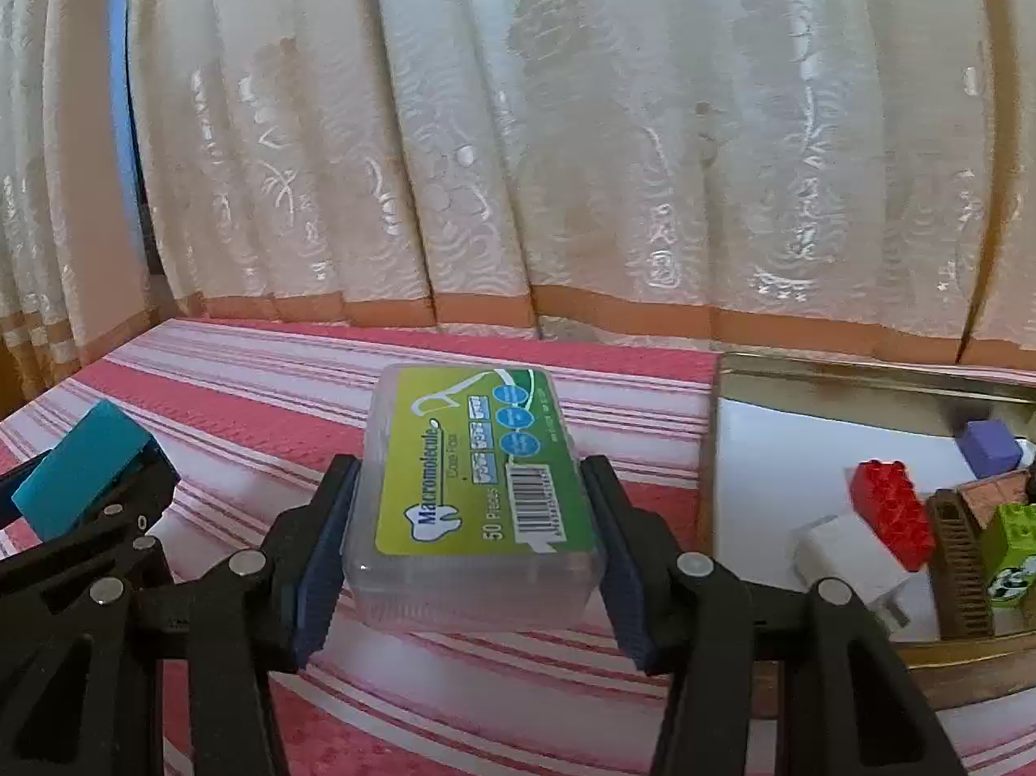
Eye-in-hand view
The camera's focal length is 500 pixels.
Judging by the image, how wide do you think the green label is? Measure in inches. Digits only.
1.6
The green label is how far from the camera? Measure in inches. Digits only.
4.1
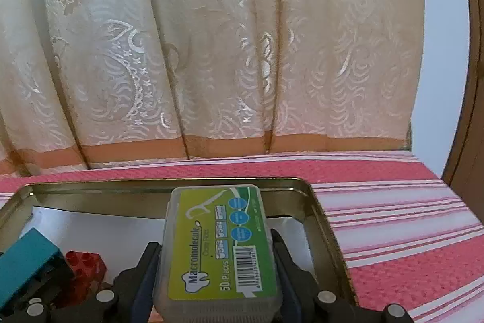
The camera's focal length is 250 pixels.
The green label is how far from the camera? Measure in inches. Digits only.
4.0
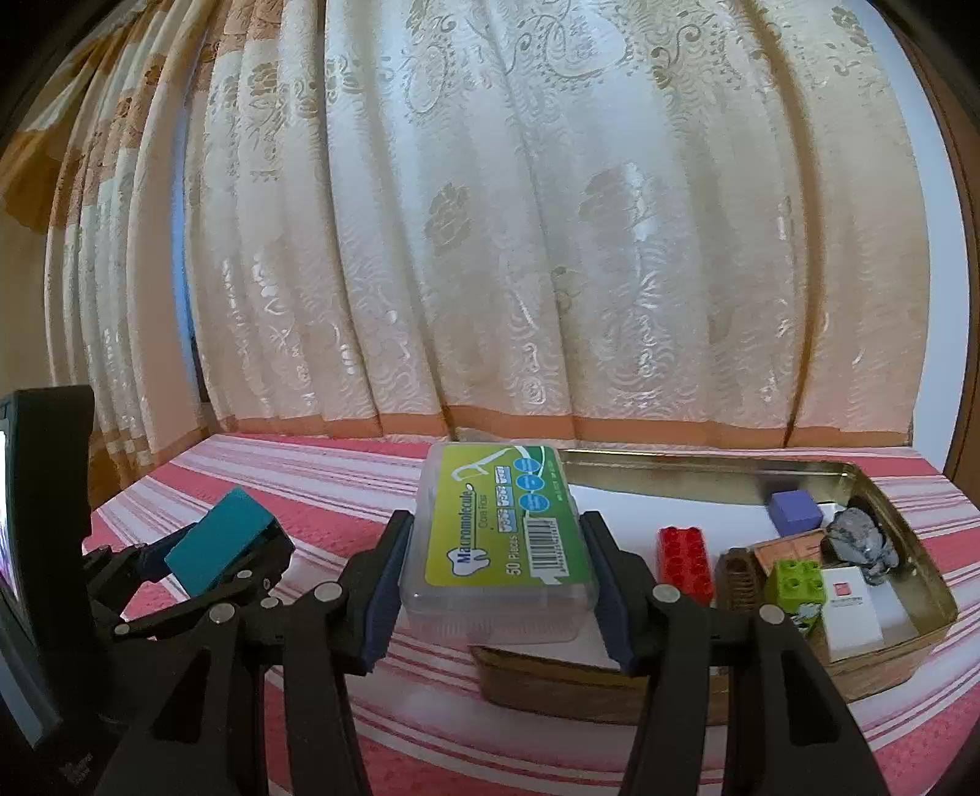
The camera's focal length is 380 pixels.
The green label is how far from the camera? Measure in inches. Digits only.
4.2
